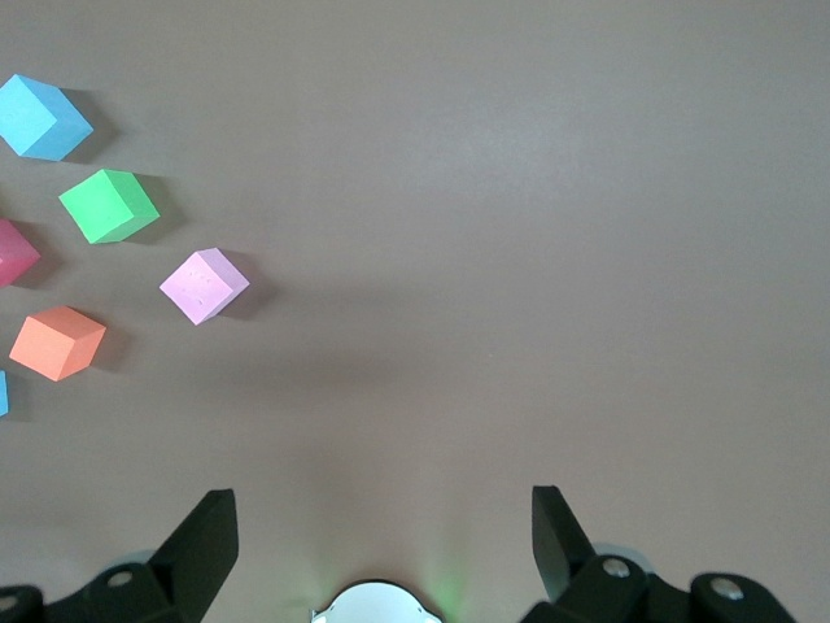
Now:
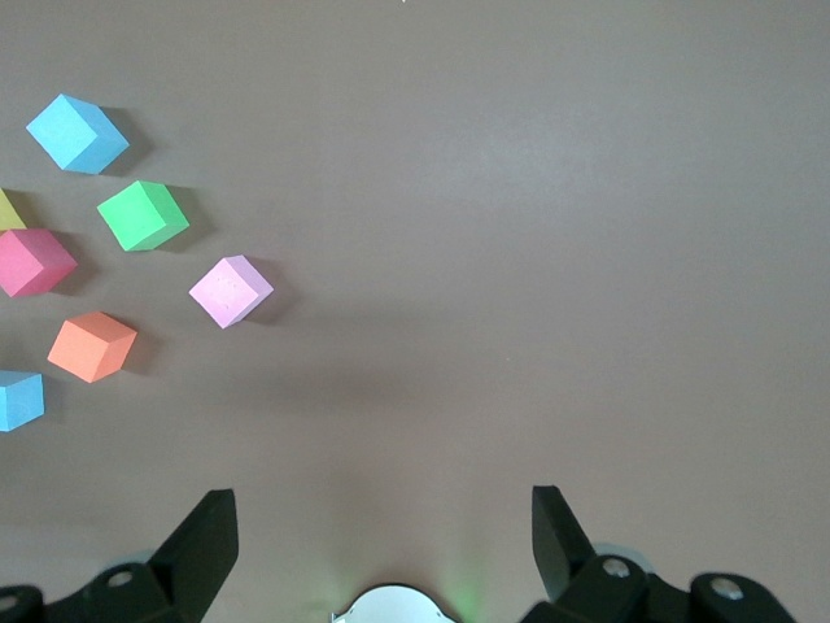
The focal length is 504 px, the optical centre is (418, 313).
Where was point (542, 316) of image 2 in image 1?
[526, 311]
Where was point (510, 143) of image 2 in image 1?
[494, 133]
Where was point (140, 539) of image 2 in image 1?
[113, 539]
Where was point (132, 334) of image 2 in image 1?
[101, 329]
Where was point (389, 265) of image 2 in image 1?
[370, 259]
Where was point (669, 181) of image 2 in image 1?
[656, 174]
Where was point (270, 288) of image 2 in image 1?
[245, 283]
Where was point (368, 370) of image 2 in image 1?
[349, 366]
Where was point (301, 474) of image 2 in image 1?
[280, 472]
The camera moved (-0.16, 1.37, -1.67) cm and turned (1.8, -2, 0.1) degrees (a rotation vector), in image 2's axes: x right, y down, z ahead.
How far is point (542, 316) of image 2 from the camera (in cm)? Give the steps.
Same point in image 1: (526, 311)
Lens distortion: small
With the camera's turn undone = (526, 311) rotated by (-1.8, 2, -0.1) degrees = (545, 327)
Disparity in y = 327 − 316 = 11 px
Pixels from centre = 327 − 313 = 14 px
Depth = (focal length × move down − pixels from centre × move ahead) / disparity = (504 × 1.37 − 14 × (-1.67)) / 11 = (690.48 − (-23.38)) / 11 = 713.86 / 11 = 64.9 cm
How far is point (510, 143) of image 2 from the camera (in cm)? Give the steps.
Same point in image 1: (494, 133)
Lens distortion: small
With the camera's turn undone = (494, 133) rotated by (-1.8, 2, -0.1) degrees = (511, 150)
Disparity in y = 150 − 143 = 7 px, too small to triangulate
Depth by eye ≈ 60.7 cm
